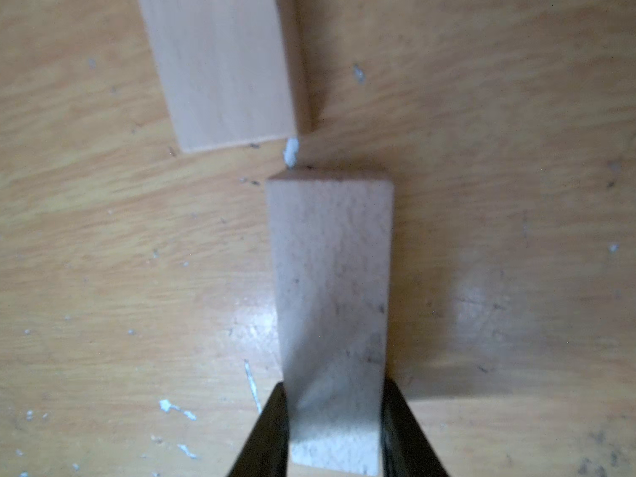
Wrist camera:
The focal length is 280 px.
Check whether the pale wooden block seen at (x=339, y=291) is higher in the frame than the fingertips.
Yes.

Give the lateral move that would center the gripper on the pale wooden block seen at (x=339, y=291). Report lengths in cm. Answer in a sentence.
Seen from the wrist camera, the pale wooden block seen at (x=339, y=291) is offset from the fingertips by 0.3 centimeters right.

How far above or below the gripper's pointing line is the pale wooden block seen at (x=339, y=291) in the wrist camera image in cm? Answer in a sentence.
In the end effector frame, the vertical misalignment between the approach axis and the pale wooden block seen at (x=339, y=291) is 4.5 centimeters up.

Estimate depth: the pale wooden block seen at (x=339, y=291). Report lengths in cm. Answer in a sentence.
The pale wooden block seen at (x=339, y=291) appears at a camera distance of 7.1 centimeters.

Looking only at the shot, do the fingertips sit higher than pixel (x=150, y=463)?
Yes.

